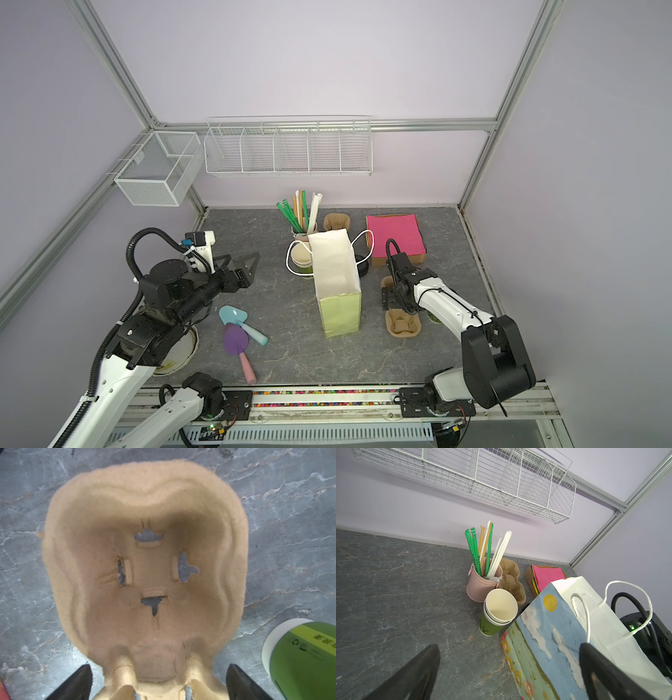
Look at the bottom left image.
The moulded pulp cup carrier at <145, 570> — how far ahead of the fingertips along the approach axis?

5.2 centimetres along the approach axis.

